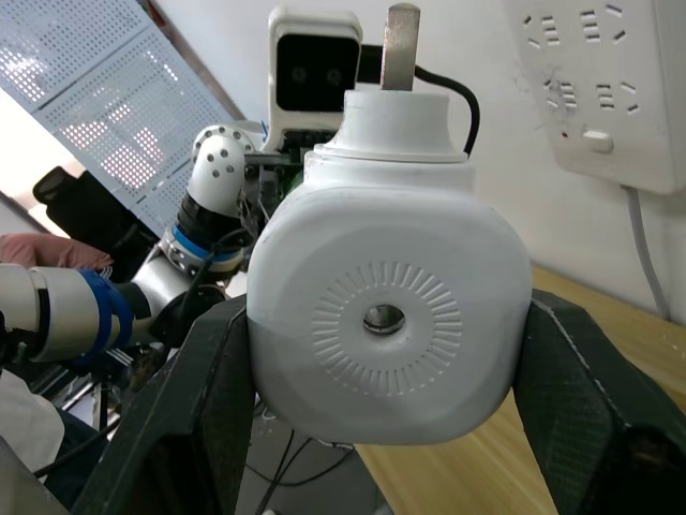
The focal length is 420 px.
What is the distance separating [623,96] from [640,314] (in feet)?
0.68

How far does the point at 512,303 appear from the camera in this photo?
8.2 cm

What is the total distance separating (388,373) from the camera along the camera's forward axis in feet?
0.28

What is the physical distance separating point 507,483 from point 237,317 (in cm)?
32.7

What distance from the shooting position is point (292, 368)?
0.09m

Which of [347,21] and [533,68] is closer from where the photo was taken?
[347,21]

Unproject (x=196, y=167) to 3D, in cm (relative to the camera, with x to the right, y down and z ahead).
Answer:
(-11.4, -6.5, 32.4)

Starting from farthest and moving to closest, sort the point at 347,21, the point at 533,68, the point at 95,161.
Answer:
the point at 95,161 > the point at 533,68 > the point at 347,21

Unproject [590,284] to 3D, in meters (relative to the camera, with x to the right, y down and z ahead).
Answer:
(0.258, 0.034, 0.439)

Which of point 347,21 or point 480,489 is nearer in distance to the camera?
point 347,21

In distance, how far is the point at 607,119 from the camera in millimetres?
268

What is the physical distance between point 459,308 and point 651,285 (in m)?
0.39

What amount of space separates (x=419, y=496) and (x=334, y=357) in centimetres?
33.3

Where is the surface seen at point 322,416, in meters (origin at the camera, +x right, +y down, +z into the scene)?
(-0.005, 0.035, 0.089)

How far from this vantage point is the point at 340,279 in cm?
8.1

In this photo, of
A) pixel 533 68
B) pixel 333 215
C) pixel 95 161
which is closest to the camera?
pixel 333 215

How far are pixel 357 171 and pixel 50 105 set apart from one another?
135.3 cm

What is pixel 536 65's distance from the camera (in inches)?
11.16

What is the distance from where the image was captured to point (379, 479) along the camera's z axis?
384mm

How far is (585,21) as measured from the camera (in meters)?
0.23

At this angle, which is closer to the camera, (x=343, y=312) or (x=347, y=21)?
(x=343, y=312)

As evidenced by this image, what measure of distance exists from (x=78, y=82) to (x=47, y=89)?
0.08 meters

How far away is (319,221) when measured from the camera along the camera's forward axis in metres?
0.08
